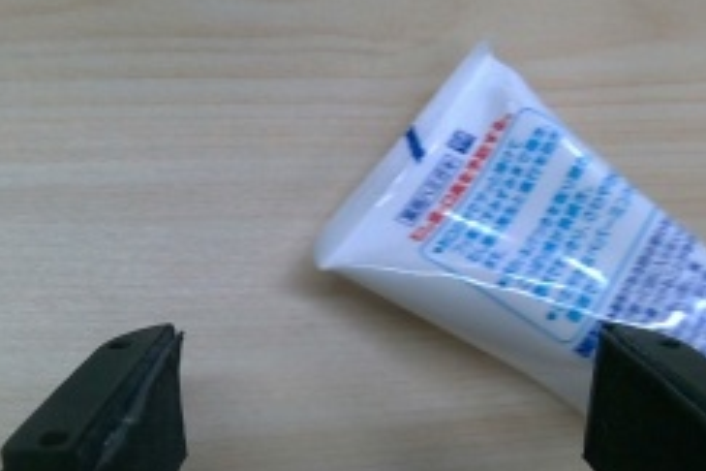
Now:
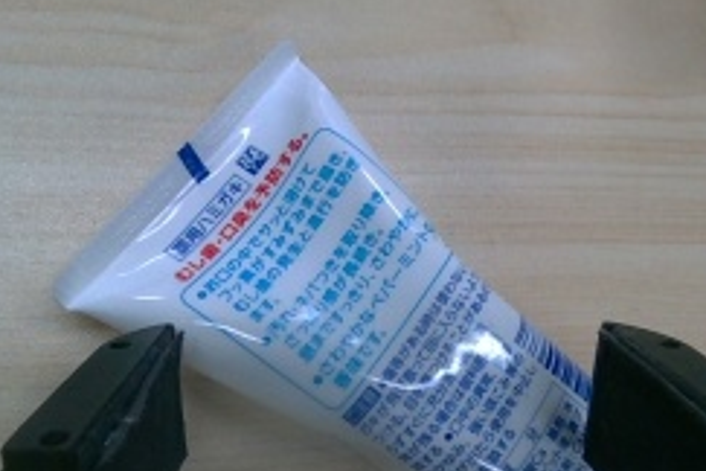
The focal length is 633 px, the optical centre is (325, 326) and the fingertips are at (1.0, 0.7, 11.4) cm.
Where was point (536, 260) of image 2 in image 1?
[705, 231]
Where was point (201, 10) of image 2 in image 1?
[396, 28]
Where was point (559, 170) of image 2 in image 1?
out of view
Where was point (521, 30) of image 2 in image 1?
[666, 28]
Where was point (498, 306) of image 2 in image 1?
[704, 249]
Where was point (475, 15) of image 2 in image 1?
[624, 18]
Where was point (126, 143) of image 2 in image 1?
[348, 138]
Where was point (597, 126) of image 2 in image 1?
out of view
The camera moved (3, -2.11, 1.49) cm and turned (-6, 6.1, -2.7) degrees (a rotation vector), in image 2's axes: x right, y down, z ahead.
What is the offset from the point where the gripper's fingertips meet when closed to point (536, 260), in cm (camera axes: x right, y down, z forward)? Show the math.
In image 1: (705, 231)
Lens distortion: small
With the camera's turn undone = (705, 231) rotated by (6, -6.1, 2.7) degrees = (630, 185)
Disparity in x = 630 - 536 = 94 px
Pixels from centre = 630 - 325 = 305 px
Depth = (focal length × move right - pixels from centre × move ahead) / disparity = (633 × 3 - 305 × 1.49) / 94 = (1899 - 454.45) / 94 = 1444.55 / 94 = 15.4 cm
Right of the camera = (x - centre x) × depth / focal length = (536 - 325) × 15.4 / 633 = 5.1 cm
Down from the camera = (y - centre y) × depth / focal length = (260 - 326) × 15.4 / 633 = -1.6 cm
From the fingertips = (right, down, depth) - fingertips = (5.1, -1.6, 15.4) - (1.0, 0.7, 11.4) = (4.1, -2.3, 4.0) cm
Is that point where the fingertips would close? no
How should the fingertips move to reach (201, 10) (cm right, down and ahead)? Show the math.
In image 1: (396, 28)
Lens distortion: small
With the camera's turn undone = (396, 28) rotated by (6, -6.1, 2.7) degrees = (347, -52)
Disparity in x = 347 - 201 = 146 px
Pixels from centre = 347 - 325 = 22 px
Depth = (focal length × move right - pixels from centre × move ahead) / disparity = (633 × 3 - 22 × 1.49) / 146 = (1899 - 32.78) / 146 = 1866.22 / 146 = 12.8 cm
Right of the camera = (x - centre x) × depth / focal length = (201 - 325) × 12.8 / 633 = -2.5 cm
Down from the camera = (y - centre y) × depth / focal length = (10 - 326) × 12.8 / 633 = -6.4 cm
From the fingertips = (right, down, depth) - fingertips = (-2.5, -6.4, 12.8) - (1.0, 0.7, 11.4) = (-3.5, -7.1, 1.4) cm
Is that point where the fingertips would close? no
